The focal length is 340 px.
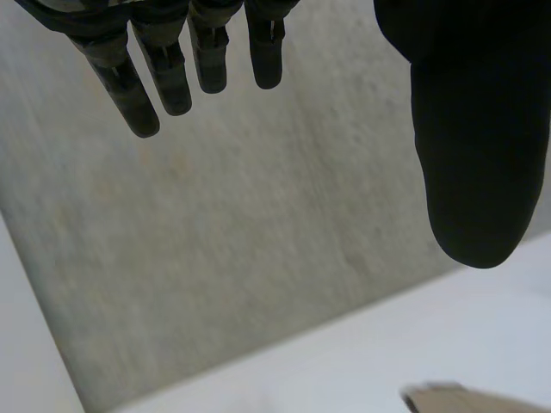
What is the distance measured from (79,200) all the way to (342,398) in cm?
56.2

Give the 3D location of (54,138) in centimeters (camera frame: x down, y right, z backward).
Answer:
(-12.9, -40.4, -61.1)

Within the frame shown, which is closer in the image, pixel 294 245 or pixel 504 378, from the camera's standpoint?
pixel 504 378

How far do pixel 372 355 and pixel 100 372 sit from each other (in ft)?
1.666

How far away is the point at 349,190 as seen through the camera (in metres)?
0.707

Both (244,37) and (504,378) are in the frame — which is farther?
(244,37)

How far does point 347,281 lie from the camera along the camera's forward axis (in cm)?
71.9

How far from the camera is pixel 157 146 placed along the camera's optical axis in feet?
2.093

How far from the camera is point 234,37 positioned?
650mm

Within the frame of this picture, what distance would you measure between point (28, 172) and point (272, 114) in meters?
0.462

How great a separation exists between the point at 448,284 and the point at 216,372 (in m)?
0.513

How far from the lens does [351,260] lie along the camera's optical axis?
2.353ft

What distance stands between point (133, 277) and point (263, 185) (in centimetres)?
30.5

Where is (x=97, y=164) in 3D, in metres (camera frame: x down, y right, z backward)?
(-0.083, -0.331, -0.623)

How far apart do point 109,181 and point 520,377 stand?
0.701 m

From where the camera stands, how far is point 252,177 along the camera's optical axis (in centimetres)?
66.9

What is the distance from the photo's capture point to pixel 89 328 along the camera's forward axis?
0.632 metres

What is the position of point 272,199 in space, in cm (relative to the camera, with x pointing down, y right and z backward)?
(-2.0, -0.8, -67.9)

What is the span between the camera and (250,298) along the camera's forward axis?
0.683m

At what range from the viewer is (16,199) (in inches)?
23.86
